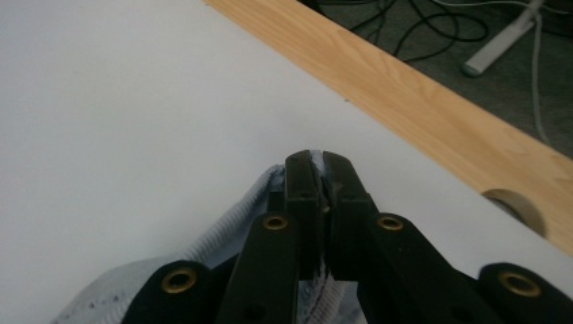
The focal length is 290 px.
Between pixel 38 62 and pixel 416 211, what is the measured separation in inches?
14.34

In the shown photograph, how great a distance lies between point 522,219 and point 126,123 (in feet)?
1.06

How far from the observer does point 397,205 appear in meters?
0.21

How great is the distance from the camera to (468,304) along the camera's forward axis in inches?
1.95

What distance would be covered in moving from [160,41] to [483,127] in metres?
0.32

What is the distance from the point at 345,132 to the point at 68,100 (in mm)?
244

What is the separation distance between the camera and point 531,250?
194mm

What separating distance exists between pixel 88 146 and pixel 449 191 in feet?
0.92

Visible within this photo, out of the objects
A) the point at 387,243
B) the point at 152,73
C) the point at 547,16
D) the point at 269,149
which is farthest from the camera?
the point at 547,16

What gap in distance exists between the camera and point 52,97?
10.23 inches

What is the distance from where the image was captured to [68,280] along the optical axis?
7.16 inches

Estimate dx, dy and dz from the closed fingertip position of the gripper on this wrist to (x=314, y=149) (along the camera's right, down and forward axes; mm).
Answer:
(14, -19, 118)

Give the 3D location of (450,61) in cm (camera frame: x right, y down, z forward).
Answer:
(67.2, -41.2, 118.4)

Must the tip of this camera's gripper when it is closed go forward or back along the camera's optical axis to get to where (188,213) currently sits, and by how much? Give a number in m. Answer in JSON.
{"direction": "forward", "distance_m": 0.091}

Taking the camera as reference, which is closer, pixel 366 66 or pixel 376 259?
pixel 376 259

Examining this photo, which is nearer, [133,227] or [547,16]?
[133,227]

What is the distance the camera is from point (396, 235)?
6.8 centimetres

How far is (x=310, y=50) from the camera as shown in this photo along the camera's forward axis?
316 mm

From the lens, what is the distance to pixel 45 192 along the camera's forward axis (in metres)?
0.21

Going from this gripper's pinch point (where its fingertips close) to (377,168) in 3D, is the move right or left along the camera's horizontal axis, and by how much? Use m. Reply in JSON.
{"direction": "right", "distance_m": 0.061}

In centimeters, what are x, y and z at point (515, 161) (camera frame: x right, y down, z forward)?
(19.4, -0.1, 24.5)

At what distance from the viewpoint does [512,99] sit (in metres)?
1.08

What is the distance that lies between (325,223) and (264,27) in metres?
0.30

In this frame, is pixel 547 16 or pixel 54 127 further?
pixel 547 16

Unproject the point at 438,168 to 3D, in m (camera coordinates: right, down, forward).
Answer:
(0.117, 0.004, 0.222)

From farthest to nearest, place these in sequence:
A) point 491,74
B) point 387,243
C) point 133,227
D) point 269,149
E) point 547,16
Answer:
point 547,16 → point 491,74 → point 269,149 → point 133,227 → point 387,243

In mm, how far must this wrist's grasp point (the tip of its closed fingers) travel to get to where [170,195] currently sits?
136
